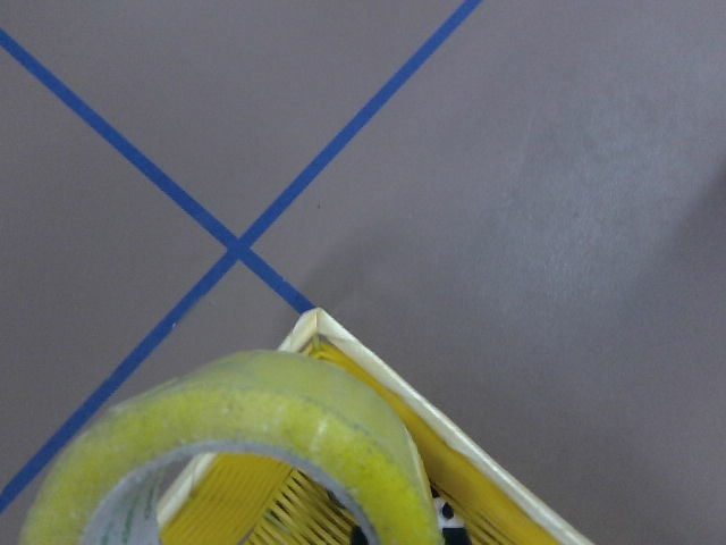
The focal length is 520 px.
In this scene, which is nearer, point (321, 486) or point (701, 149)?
point (321, 486)

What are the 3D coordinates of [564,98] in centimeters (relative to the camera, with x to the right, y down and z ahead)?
(14.3, -12.2, 37.1)

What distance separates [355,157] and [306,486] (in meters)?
0.21

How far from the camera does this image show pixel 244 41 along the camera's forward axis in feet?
1.26

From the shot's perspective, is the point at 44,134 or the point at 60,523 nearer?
the point at 60,523

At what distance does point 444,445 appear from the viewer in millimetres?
262

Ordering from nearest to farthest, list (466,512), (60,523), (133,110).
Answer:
(60,523) < (466,512) < (133,110)

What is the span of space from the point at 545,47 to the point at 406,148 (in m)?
0.13

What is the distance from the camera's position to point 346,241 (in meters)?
0.35

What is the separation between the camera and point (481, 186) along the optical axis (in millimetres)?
357

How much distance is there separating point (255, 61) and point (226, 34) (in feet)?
0.11

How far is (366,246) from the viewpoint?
0.35 m

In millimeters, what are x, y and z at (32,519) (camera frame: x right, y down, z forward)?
(-85, 64, 133)

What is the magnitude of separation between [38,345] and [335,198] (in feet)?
0.70

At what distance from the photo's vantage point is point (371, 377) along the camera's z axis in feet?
0.89

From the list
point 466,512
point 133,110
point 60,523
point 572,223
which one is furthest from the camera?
point 133,110

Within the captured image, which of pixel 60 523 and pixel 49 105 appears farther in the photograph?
pixel 49 105

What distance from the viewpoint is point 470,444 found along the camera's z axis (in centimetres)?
25.6

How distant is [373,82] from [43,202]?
0.800 ft

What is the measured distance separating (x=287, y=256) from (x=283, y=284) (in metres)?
0.02

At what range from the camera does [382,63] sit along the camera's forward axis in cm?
37.9

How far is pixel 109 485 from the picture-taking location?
12.7cm

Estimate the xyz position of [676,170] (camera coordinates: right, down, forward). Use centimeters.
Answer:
(21.4, -6.8, 35.7)
